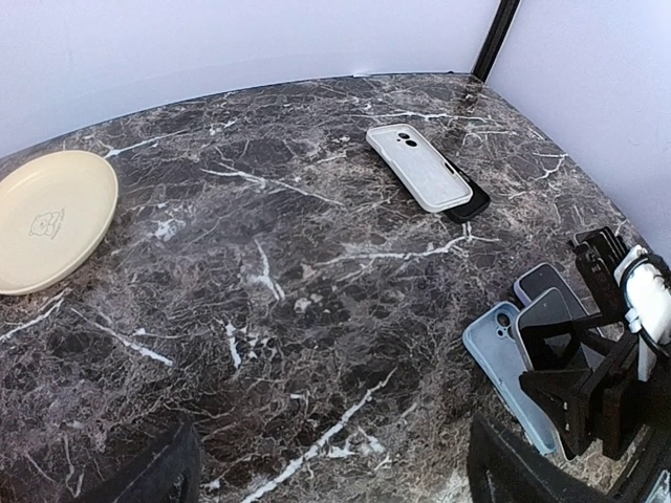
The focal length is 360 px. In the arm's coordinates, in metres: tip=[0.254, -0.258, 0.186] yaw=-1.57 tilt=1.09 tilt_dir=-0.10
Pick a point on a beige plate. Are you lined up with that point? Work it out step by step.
Beige plate: at (59, 198)
Going straight down, the gripper lands at: (293, 472)
Error right in the image ≈ -0.286 m
Error up in the image ≈ 0.242 m
Image right, in the arm's axes = (cos(yaw), sin(yaw)) = (cos(-1.57), sin(-1.57)) = (0.001, -1.000)
Image up, in the arm's axes = (-sin(yaw), cos(yaw)) = (1.000, 0.001)
Move = error right * image right + error up * image up = -0.286 * (0.001, -1.000) + 0.242 * (1.000, 0.001) = (0.242, 0.286) m
New position = tip + move = (0.254, -0.258) + (0.242, 0.286) = (0.496, 0.028) m
Length of the move = sqrt(0.242^2 + 0.286^2) = 0.375 m
Lined up (within 0.02 m)? 0.375 >= 0.02, so no
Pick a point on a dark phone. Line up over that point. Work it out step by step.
Dark phone: at (462, 214)
Going straight down, the gripper lands at: (293, 472)
Error right in the image ≈ 0.188 m
Error up in the image ≈ 0.269 m
Image right, in the arm's axes = (cos(yaw), sin(yaw)) = (cos(-1.57), sin(-1.57)) = (0.001, -1.000)
Image up, in the arm's axes = (-sin(yaw), cos(yaw)) = (1.000, 0.001)
Move = error right * image right + error up * image up = 0.188 * (0.001, -1.000) + 0.269 * (1.000, 0.001) = (0.269, -0.188) m
New position = tip + move = (0.254, -0.258) + (0.269, -0.188) = (0.523, -0.446) m
Length of the move = sqrt(0.269^2 + (-0.188)^2) = 0.328 m
Already lined up (within 0.02 m)? 0.328 >= 0.02, so no
